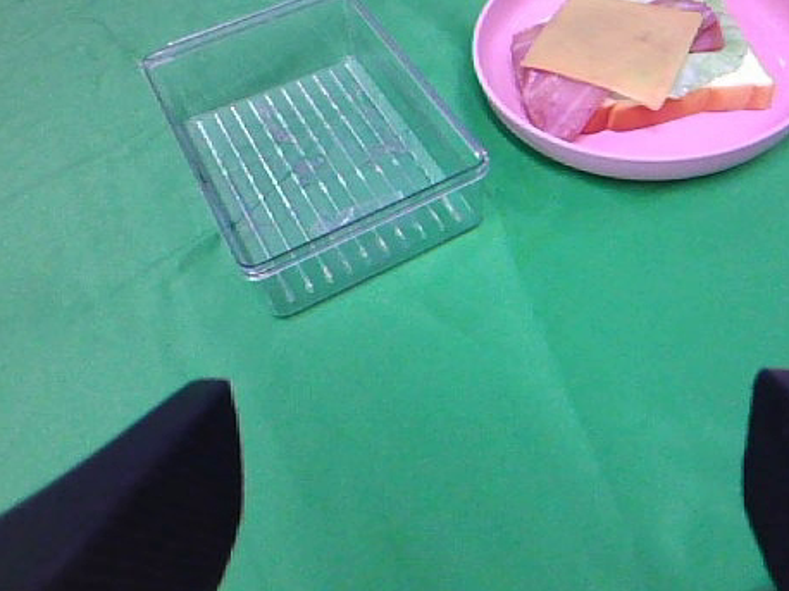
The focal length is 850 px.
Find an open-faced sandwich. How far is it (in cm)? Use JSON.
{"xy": [636, 54], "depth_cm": 50.2}
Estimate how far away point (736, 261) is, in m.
0.438
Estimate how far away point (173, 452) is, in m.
0.096
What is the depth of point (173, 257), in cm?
46.1
